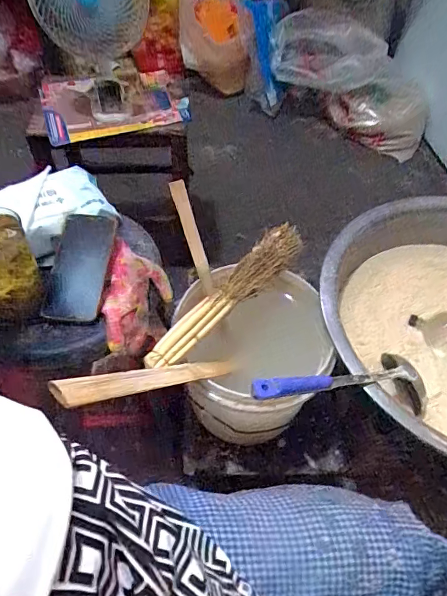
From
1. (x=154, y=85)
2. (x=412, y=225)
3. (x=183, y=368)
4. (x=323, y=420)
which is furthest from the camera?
(x=154, y=85)

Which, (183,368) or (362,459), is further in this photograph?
(362,459)

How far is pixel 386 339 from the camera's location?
0.760 m

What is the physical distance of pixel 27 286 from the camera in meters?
0.552

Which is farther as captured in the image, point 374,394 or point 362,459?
point 362,459

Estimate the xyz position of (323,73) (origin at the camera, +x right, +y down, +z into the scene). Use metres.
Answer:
(0.374, -0.844, 1.619)

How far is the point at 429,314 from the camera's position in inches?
31.47

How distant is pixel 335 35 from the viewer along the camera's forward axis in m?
1.606

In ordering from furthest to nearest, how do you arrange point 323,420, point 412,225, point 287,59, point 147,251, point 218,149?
1. point 218,149
2. point 287,59
3. point 412,225
4. point 323,420
5. point 147,251

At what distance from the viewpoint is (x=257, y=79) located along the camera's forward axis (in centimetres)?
156.3

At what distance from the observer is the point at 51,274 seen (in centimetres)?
61.9

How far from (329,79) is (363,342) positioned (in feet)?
4.213

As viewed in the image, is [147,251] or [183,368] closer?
[183,368]

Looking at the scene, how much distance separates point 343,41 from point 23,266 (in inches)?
61.85

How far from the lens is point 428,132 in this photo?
155.4cm

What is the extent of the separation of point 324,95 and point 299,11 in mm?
302

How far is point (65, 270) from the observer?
2.055 feet

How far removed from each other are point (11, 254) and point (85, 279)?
0.110 metres

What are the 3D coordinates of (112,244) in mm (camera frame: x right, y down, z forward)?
(-163, -79, 634)

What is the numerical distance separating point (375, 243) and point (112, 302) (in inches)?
21.91

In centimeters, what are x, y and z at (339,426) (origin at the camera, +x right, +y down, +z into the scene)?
(20.9, 23.2, 78.1)

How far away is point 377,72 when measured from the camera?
1.635 meters

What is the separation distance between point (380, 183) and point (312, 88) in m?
0.454
